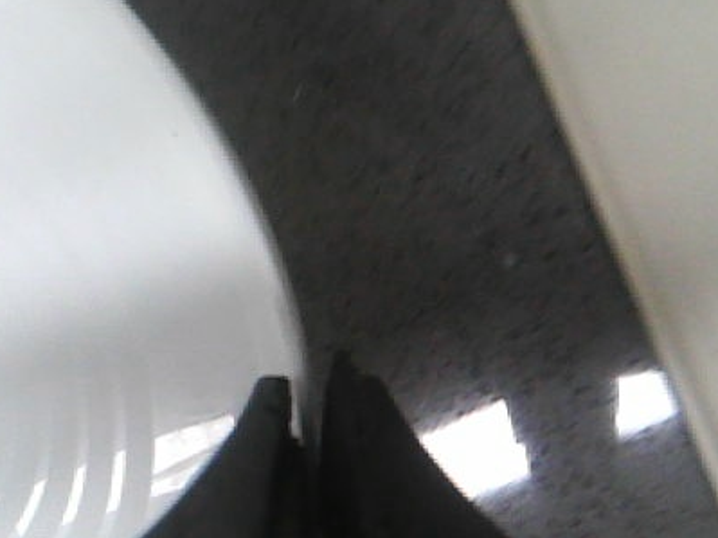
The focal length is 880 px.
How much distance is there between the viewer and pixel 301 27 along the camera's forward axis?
0.784ft

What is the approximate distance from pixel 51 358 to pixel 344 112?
0.114 m

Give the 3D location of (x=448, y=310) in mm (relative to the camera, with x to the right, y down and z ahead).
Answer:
(24, 11, 236)

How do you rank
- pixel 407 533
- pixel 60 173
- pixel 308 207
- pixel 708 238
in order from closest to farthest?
1. pixel 407 533
2. pixel 60 173
3. pixel 708 238
4. pixel 308 207

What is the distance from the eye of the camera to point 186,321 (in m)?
0.150

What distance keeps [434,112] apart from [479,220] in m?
0.031

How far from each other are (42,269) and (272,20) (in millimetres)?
118

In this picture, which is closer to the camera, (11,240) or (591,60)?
(11,240)

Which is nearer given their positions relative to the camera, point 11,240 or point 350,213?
point 11,240

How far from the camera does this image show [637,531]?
9.09 inches

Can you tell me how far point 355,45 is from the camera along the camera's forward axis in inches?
9.32

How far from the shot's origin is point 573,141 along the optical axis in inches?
8.50

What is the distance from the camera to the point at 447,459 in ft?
0.783

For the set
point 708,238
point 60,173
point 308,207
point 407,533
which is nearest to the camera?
point 407,533

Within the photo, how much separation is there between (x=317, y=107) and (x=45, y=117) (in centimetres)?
10.5

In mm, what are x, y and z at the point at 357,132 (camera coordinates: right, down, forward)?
(0, -37, 238)

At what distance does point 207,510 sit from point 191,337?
0.068 m

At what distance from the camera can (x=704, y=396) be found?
22.0 centimetres

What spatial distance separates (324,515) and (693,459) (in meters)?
0.148

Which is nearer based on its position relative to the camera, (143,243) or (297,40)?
(143,243)

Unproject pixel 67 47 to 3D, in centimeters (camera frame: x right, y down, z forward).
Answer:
(-4.8, -3.6, 14.2)

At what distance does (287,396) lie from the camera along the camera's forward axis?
11.6 centimetres

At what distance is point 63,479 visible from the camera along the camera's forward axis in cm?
15.6
